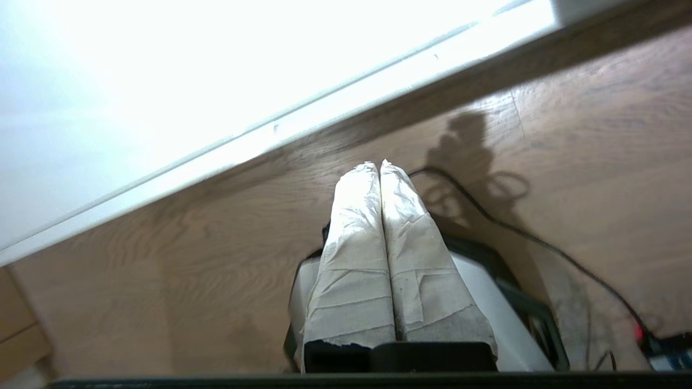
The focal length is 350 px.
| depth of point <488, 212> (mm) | 799 |
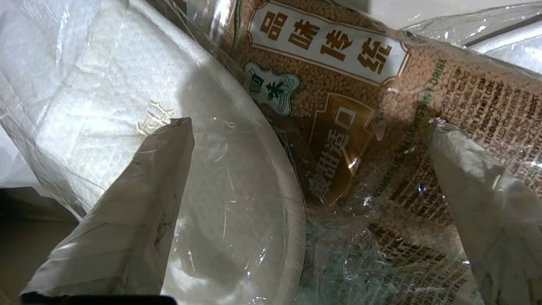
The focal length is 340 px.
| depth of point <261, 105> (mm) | 177 |
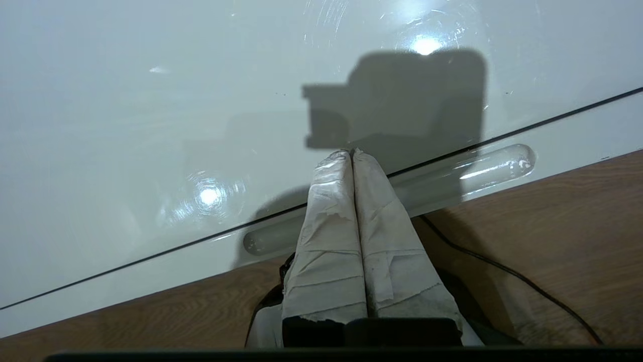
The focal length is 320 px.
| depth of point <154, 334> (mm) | 1045 |
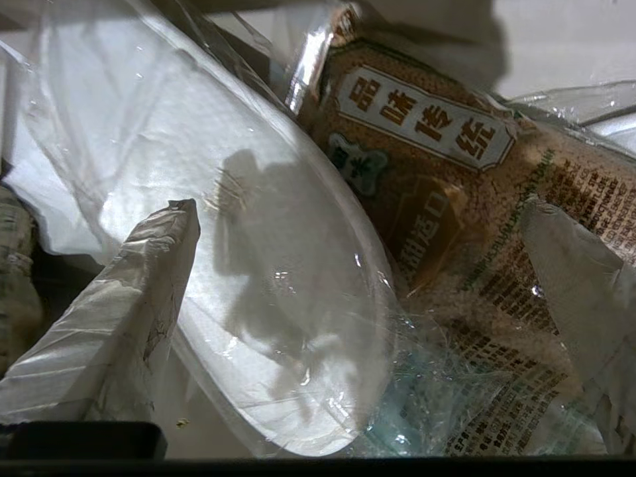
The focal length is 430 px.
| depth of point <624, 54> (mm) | 184 |
